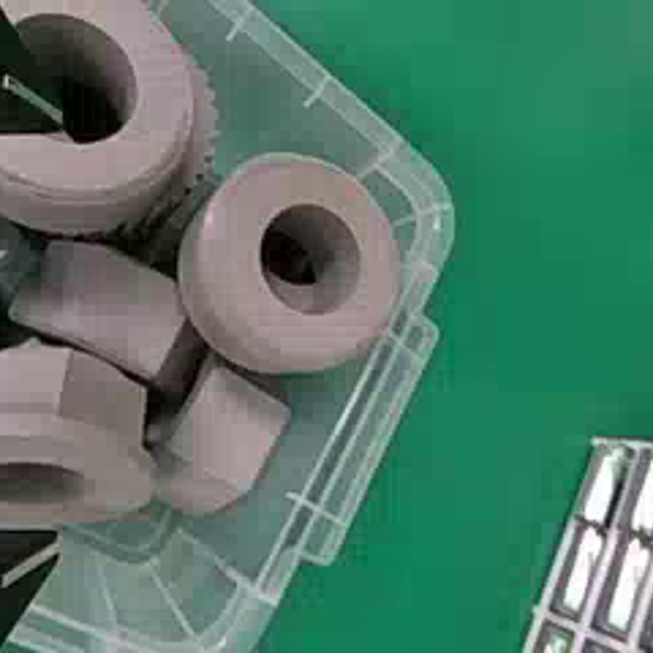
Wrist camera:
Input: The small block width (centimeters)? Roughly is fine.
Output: 5
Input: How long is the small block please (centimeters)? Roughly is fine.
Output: 8
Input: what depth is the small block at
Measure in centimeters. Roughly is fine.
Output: 30
